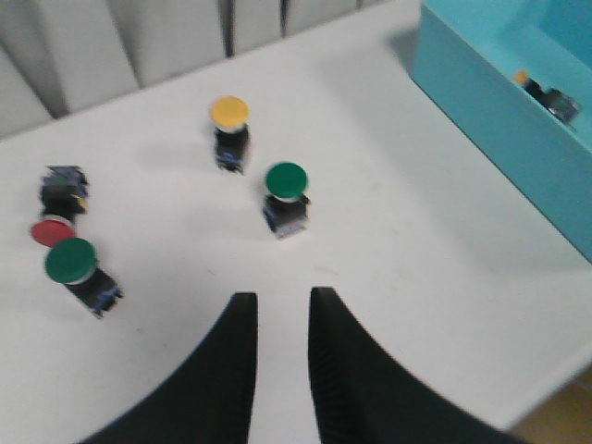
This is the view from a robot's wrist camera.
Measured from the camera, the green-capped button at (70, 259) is 14 in away.
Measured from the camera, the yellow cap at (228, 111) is 17 in away.
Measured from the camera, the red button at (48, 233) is 17 in away.
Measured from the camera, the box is 20 in away.
